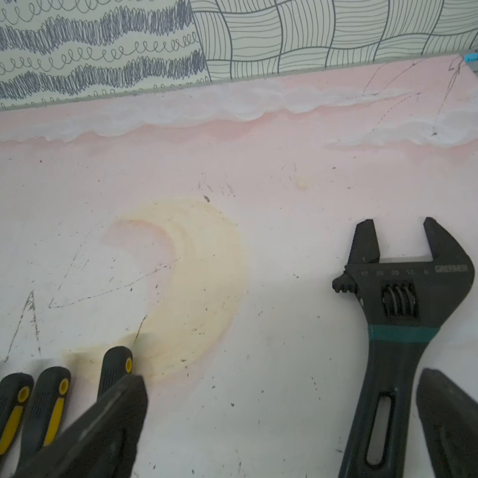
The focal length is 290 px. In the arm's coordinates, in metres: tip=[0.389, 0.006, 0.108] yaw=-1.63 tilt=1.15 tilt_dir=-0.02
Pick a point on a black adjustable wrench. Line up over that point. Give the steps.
Black adjustable wrench: pixel (410, 295)
Where the gripper would land: (292, 428)
Gap right in the picture ≈ 0.079 m
Gap up in the picture ≈ 0.066 m
Picture right, in the arm's axes = (cos(yaw), sin(yaw)) = (cos(-1.63), sin(-1.63)) = (-0.059, -0.998)
Picture up, in the arm's axes = (-sin(yaw), cos(yaw)) = (0.998, -0.059)
Move = gap right × picture right + gap up × picture up = 0.079 × (-0.059, -0.998) + 0.066 × (0.998, -0.059) = (0.061, -0.083) m
Target = tip + move = (0.389, 0.006) + (0.061, -0.083) = (0.450, -0.077) m
Length of the move = √(0.061² + (-0.083)²) = 0.103 m
Already lined up (within 0.02 m)? 0.103 ≥ 0.02, so no
